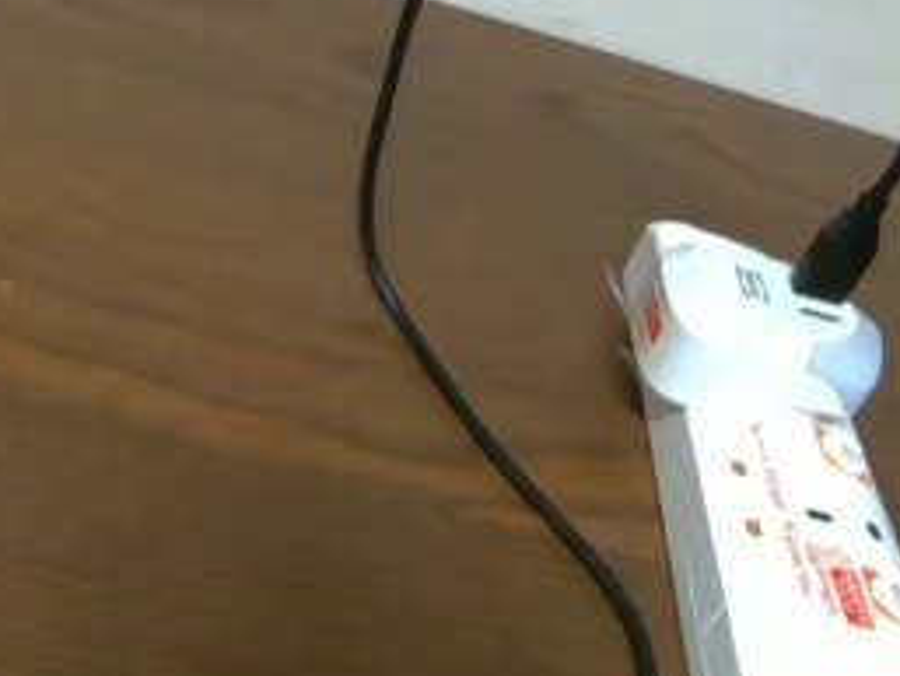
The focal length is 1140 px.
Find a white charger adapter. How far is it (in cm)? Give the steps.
Position in the image: (758, 359)
Edge pixels: (676, 592), (896, 550)
Apparent span = √((896 - 676)² + (592 - 550)²) = 224 px
Actual span ≈ 6.0 cm
Depth = focal length · actual span / apparent span = 1140 · 6.0 / 224 = 30.5 cm
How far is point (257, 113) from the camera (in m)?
0.450
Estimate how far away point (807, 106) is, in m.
0.616
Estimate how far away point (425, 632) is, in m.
0.276
